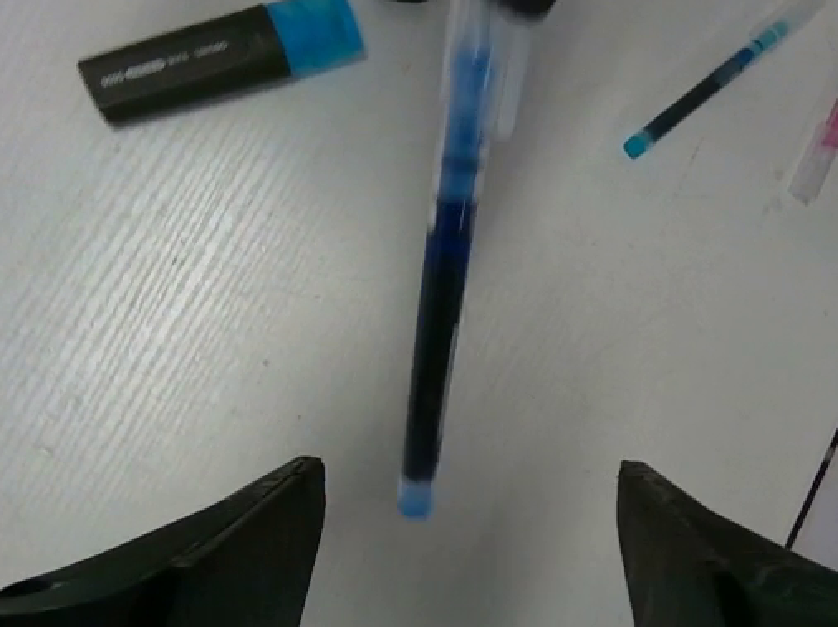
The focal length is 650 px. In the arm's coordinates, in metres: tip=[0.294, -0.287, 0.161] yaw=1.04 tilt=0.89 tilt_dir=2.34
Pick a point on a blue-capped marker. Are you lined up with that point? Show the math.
Blue-capped marker: pixel (186, 67)
Spot straight below the gripper: (376, 426)
Offset right in the picture: about -0.074 m
Offset up in the picture: about 0.141 m
Picture right, in the arm's axes = (cos(yaw), sin(yaw)) = (cos(1.04), sin(1.04)) = (0.506, 0.862)
Picture up, in the arm's axes = (-sin(yaw), cos(yaw)) = (-0.862, 0.506)
Move = offset right * picture right + offset up * picture up = -0.074 * (0.506, 0.862) + 0.141 * (-0.862, 0.506) = (-0.159, 0.008) m
Target = tip + move = (0.294, -0.287) + (-0.159, 0.008) = (0.135, -0.279) m
Length of the move = sqrt((-0.159)^2 + 0.008^2) = 0.159 m
Lined up (within 0.02 m)? 0.159 >= 0.02, so no
